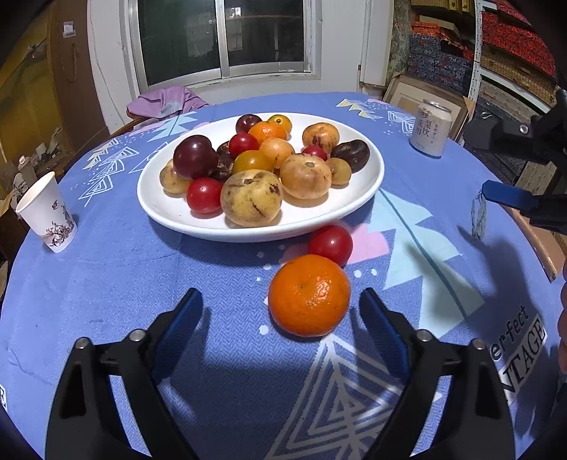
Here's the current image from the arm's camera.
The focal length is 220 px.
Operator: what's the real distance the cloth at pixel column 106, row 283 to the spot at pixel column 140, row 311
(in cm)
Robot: 5.3 centimeters
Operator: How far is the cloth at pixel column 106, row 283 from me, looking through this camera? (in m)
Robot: 0.143 meters
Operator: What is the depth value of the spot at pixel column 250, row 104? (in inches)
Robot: 17.0 inches
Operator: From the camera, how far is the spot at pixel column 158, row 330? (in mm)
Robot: 73 millimeters
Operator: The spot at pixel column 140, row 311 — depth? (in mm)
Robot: 129 millimeters
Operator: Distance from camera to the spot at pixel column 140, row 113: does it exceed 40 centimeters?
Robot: yes
